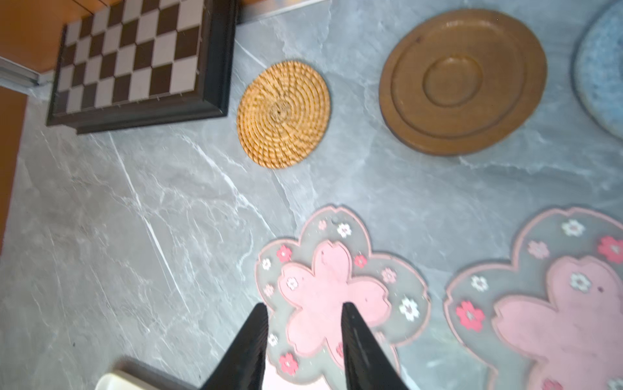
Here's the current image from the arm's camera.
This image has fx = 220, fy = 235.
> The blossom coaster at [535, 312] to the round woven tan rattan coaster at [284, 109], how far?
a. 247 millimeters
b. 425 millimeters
a
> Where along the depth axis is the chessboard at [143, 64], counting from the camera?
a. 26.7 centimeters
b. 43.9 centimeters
a
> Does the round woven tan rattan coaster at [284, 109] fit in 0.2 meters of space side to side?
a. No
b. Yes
b
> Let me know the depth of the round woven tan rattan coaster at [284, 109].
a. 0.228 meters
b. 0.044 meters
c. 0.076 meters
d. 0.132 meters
a
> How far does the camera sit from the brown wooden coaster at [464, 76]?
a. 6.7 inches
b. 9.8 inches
a
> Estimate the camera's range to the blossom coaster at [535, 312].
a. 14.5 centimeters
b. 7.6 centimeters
a
